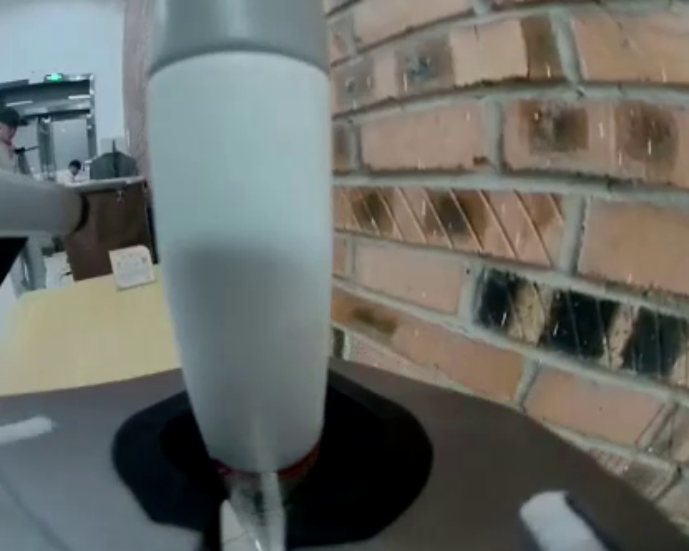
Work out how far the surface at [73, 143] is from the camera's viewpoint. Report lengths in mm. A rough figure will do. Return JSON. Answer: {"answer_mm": 2257}
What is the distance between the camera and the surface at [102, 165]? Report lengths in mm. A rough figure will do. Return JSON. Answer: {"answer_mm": 1450}
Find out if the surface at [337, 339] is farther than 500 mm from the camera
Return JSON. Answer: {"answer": false}
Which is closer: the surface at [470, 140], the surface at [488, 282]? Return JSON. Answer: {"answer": "surface at [470, 140]"}
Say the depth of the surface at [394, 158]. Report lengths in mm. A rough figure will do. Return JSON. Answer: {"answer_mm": 205}
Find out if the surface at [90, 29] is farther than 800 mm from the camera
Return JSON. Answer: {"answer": true}
